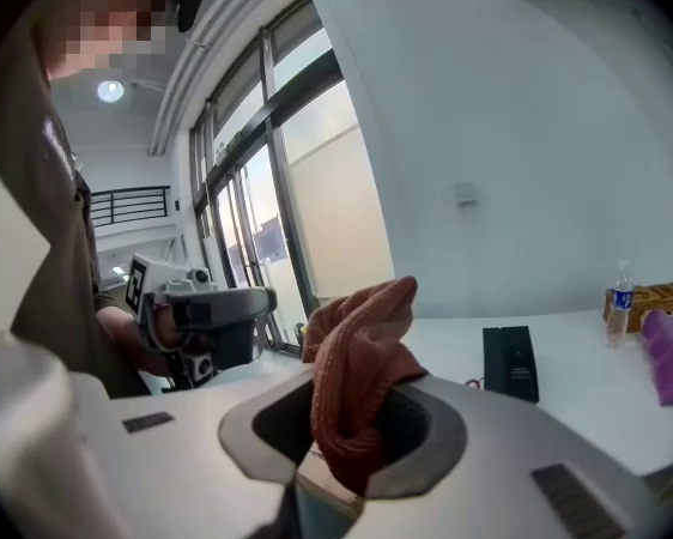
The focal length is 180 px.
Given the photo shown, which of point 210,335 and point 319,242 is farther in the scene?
point 319,242

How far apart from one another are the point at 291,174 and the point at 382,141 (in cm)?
98.2

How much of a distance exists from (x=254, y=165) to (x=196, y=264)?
2051 mm

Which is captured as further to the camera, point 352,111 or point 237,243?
point 237,243

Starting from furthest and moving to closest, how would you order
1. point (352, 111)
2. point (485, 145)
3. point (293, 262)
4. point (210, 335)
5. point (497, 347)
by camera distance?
point (293, 262) > point (352, 111) > point (485, 145) > point (497, 347) > point (210, 335)

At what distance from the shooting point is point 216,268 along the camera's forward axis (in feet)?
8.558

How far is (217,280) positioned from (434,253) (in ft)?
10.182

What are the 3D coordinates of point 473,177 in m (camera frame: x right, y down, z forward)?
(0.534, -0.363, 0.561)

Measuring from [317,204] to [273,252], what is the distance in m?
0.685

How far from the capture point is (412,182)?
2.280 ft

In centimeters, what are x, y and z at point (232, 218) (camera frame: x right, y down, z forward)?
(-122.6, -60.7, 194.0)

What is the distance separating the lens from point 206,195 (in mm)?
2307

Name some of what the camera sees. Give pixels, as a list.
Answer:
- phone (511, 363)

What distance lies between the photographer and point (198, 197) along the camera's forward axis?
97.72 inches

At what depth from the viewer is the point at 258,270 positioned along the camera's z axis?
1899 millimetres

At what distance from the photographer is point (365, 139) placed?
0.748 m

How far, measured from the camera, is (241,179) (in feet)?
5.968

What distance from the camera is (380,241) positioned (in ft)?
3.710
